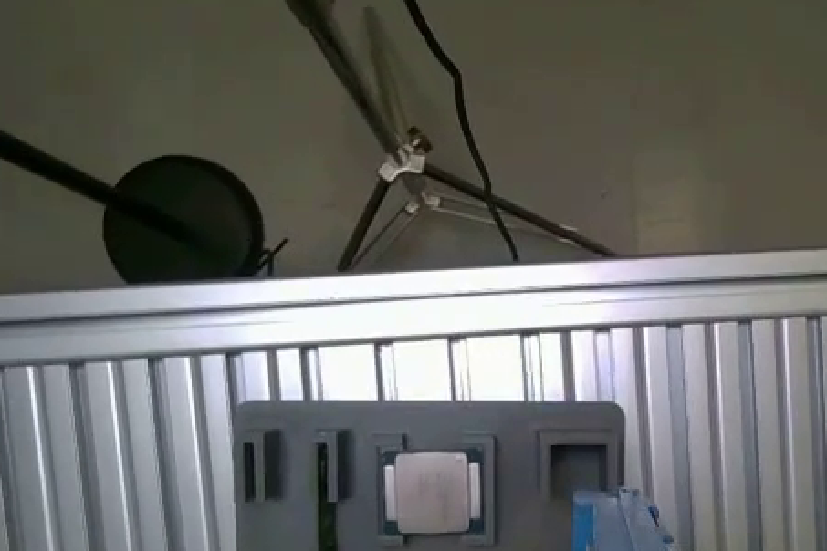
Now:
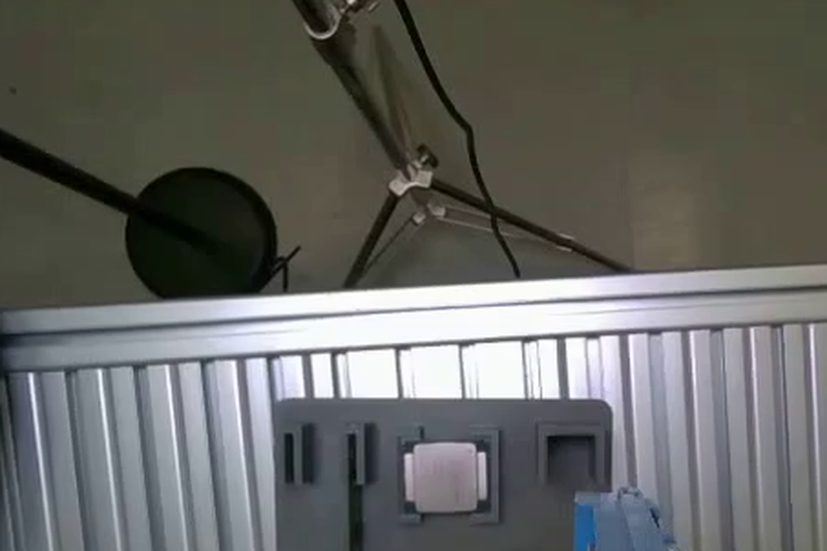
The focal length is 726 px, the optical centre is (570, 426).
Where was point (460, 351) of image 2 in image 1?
[450, 346]
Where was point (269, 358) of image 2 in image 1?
[228, 354]
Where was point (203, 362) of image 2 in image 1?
[151, 358]
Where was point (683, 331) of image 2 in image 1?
[706, 324]
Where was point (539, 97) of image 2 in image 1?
[539, 82]
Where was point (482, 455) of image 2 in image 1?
[475, 466]
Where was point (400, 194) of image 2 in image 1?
[391, 180]
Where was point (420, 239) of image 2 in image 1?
[414, 231]
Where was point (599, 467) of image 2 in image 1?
[611, 482]
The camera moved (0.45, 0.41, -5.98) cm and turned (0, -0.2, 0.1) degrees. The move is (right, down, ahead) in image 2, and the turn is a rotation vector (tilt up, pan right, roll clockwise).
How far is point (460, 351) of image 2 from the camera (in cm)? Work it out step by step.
In image 1: (450, 346)
Lens distortion: small
With the camera's turn undone = (450, 346) rotated by (0, 0.2, -0.1) degrees = (452, 346)
Parallax in x = 452 - 460 = -8 px, too small to triangulate
Estimated depth: about 45.4 cm
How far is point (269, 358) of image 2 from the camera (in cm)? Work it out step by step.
In image 1: (228, 354)
Lens distortion: small
With the camera's turn undone = (228, 354) rotated by (0, 0.2, -0.1) degrees = (231, 355)
Parallax in x = 231 - 269 = -38 px
Pixels from centre = 231 - 570 = -339 px
Depth = (focal length * move right - pixels from centre * move ahead) / parallax = (726 * 0.45 - (-339) * (-5.98)) / (-38) = (326.7 - 2027.22) / (-38) = -1700.52 / (-38) = 44.8 cm
